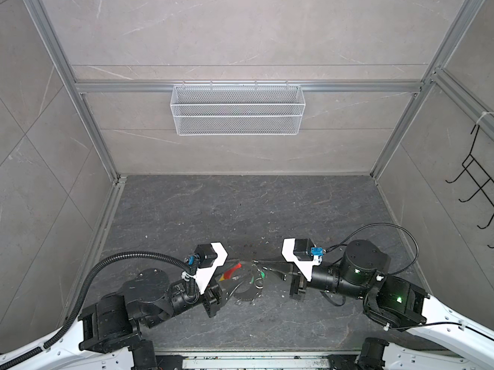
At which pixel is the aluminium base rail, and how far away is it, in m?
(199, 368), 0.765 m
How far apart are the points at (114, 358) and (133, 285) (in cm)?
32.5
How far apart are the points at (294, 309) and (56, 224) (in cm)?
79.4
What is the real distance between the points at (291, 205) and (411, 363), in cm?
64.5
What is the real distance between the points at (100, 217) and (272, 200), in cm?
72.4
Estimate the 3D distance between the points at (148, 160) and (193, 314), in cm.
68.4
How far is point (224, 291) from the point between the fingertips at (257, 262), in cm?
10.6
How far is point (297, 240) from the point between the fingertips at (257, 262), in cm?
12.8
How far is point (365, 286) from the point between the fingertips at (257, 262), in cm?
20.1
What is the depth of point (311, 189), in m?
1.180
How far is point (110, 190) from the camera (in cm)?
124.6
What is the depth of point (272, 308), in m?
0.861
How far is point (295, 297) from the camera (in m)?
0.527
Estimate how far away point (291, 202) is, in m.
1.132
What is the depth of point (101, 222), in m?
1.128
